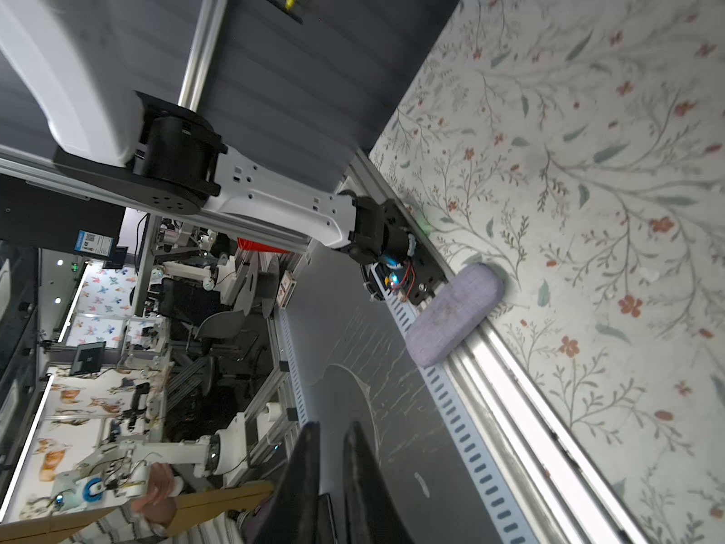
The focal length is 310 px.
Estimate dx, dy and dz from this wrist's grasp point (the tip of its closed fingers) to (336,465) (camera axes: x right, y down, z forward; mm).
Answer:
(-42, 296, 491)

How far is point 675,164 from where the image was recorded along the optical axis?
1.008 ft

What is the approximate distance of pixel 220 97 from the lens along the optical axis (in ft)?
1.84

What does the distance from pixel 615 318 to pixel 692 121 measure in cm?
17.8

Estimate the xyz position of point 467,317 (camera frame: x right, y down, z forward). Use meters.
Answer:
(0.130, 0.053, 0.401)

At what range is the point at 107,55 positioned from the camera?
0.593 feet

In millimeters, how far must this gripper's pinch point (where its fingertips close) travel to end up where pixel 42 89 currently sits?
279

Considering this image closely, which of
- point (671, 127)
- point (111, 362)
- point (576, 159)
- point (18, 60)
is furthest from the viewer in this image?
point (111, 362)

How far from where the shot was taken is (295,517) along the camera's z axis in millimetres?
62

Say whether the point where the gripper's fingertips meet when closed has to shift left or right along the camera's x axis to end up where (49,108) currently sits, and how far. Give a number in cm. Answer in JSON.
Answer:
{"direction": "left", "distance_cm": 22.0}

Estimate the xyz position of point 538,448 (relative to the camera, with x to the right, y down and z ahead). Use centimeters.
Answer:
(18.4, 17.5, 34.8)

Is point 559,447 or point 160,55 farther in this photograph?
point 160,55

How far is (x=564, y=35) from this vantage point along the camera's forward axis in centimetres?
40.7

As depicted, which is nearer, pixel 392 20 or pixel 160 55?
pixel 160 55

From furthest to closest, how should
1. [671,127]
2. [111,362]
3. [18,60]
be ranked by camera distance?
[111,362] > [671,127] > [18,60]

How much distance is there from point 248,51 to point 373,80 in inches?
10.07

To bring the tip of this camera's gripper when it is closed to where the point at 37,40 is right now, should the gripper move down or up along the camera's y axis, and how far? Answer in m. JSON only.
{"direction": "up", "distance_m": 0.170}

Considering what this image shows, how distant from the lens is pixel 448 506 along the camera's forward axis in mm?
407

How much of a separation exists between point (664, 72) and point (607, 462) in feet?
1.16

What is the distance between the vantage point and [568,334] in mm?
346

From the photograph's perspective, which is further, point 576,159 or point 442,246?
point 442,246

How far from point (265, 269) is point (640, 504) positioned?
101.6cm

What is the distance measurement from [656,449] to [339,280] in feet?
1.73

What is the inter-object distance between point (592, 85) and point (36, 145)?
0.87 meters

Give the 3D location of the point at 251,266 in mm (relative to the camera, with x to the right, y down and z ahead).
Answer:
(-371, -19, 976)

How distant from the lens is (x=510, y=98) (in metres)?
0.45

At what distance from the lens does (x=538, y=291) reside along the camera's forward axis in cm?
37.5
